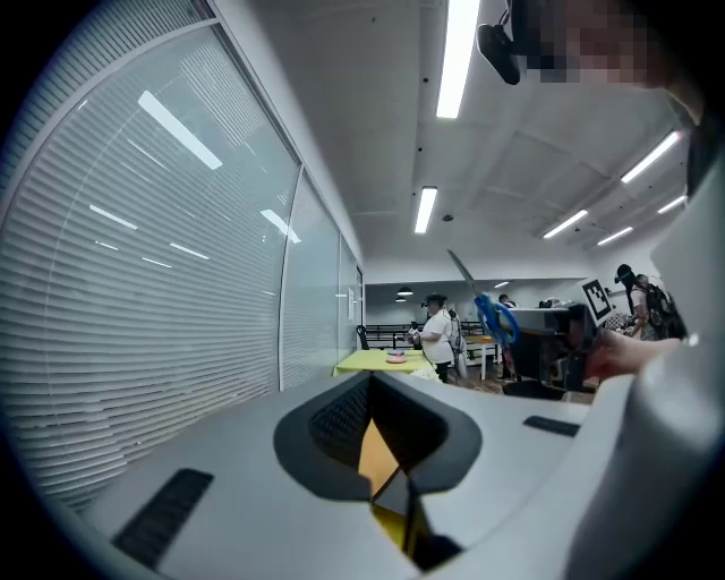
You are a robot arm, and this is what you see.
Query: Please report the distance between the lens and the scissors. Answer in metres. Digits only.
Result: 0.19
